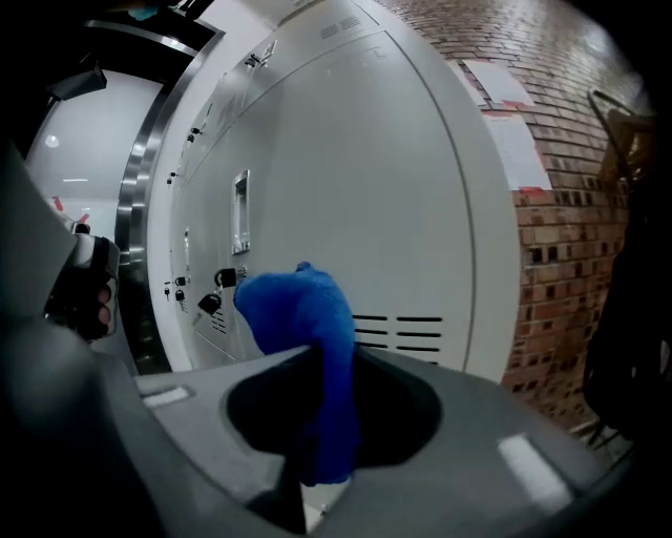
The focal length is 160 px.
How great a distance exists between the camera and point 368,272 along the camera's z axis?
0.380ft

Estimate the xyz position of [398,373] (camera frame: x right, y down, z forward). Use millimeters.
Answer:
(30, 52, 68)

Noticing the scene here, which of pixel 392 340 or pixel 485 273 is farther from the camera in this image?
pixel 392 340

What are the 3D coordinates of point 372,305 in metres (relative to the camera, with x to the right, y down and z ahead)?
(0.026, 0.028, 0.116)

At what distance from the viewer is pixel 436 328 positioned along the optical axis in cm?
9.5

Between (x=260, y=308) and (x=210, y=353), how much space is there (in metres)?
0.338

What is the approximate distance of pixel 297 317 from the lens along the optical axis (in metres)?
0.109

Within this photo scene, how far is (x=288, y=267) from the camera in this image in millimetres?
152

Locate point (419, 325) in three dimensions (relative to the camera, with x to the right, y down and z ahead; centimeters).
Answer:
(5.7, 4.0, 10.0)

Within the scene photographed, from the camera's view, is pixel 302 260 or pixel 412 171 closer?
pixel 412 171

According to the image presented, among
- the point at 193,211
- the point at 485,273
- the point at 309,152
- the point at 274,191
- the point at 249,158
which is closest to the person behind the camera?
the point at 485,273

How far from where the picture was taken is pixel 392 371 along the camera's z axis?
2.77 inches

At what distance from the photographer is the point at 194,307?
318 mm

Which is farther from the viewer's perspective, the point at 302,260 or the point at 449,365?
the point at 302,260

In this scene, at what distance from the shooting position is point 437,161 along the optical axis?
0.086 m

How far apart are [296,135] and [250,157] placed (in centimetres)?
8.5

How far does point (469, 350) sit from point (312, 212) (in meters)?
0.164

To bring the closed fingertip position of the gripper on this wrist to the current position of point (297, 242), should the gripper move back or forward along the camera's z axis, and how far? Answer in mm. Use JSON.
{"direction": "forward", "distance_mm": 37}

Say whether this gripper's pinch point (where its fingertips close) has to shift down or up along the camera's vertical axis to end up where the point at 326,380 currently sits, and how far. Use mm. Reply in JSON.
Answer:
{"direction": "down", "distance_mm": 25}

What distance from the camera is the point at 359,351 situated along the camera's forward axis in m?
0.095

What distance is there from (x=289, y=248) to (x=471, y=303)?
0.155m

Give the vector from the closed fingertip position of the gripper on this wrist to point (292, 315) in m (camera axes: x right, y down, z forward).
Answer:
(-0.026, -0.018, 0.005)

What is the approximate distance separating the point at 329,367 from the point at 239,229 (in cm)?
19.4

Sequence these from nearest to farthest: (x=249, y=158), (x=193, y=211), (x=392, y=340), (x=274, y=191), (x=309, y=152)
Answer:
(x=392, y=340) → (x=309, y=152) → (x=274, y=191) → (x=249, y=158) → (x=193, y=211)

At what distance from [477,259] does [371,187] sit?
88 millimetres

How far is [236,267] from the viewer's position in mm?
198

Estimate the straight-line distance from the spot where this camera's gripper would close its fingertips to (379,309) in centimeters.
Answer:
4.5
